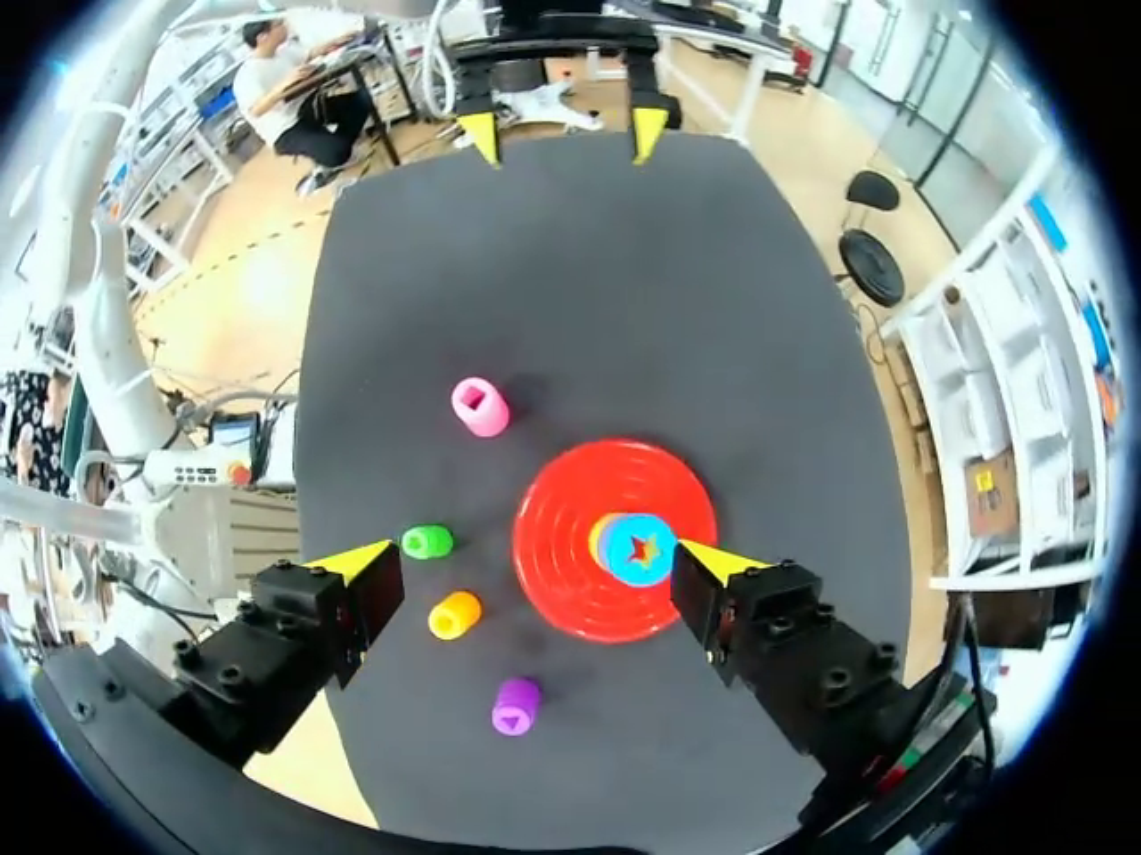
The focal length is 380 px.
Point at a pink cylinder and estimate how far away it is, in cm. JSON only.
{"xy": [476, 401], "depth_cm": 30.6}
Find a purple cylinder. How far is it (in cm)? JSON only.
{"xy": [517, 702], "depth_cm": 23.3}
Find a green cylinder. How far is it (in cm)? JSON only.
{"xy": [425, 542], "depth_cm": 26.2}
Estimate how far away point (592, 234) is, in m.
0.40
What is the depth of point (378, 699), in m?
0.27
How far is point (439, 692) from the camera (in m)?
0.27
